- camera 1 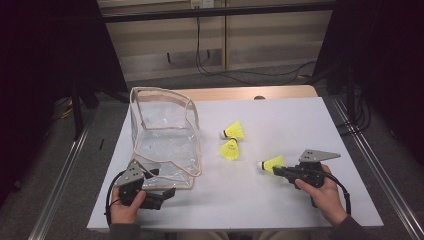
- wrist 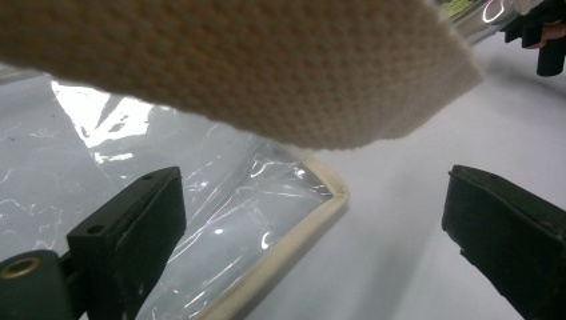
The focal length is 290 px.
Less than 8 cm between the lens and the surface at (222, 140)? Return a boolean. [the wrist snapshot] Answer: False
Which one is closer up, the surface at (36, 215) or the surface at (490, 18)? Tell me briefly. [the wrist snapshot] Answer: The surface at (490, 18), it seems.
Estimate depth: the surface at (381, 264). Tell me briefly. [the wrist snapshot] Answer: Approximately 15.9 cm.
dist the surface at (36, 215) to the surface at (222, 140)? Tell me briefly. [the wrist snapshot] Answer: Somewhere around 10.9 cm.
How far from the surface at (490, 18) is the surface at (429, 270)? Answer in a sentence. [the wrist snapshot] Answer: It comes to 12.8 cm.
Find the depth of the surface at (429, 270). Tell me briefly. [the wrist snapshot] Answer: Looks like 16.2 cm.
